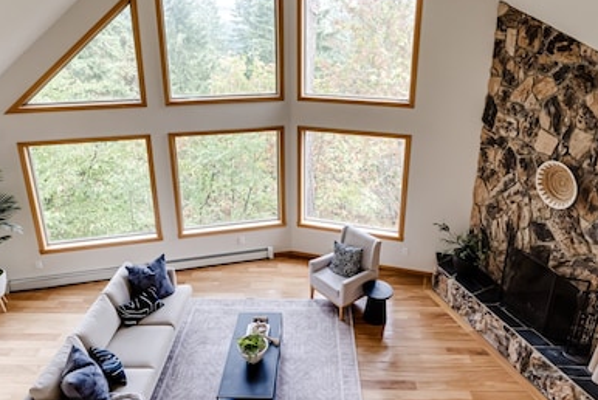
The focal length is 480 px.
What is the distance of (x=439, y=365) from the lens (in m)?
5.39

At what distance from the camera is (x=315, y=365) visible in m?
5.39

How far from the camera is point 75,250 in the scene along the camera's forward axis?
6783mm

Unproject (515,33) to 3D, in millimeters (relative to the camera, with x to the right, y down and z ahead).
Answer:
(2486, -1917, 5293)

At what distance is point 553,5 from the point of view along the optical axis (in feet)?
13.3

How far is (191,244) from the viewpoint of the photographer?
23.5 ft

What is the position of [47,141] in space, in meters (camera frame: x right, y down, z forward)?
(-3.23, -0.76, 6.16)

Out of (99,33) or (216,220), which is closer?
(99,33)

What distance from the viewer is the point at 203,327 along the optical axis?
601 centimetres

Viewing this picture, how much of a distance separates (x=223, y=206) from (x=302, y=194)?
120cm

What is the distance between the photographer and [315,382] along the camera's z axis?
5.16 metres

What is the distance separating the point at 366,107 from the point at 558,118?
2.34 m

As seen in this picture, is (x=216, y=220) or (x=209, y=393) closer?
(x=209, y=393)

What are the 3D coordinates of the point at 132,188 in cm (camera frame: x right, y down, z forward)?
(-233, -18, 674)

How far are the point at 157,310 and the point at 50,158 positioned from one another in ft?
8.47

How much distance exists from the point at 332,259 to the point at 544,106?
125 inches

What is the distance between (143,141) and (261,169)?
171 cm

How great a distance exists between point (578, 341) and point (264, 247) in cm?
430

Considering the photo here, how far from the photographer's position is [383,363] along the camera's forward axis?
543cm

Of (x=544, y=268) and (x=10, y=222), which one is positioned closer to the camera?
(x=544, y=268)

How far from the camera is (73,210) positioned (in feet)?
22.0
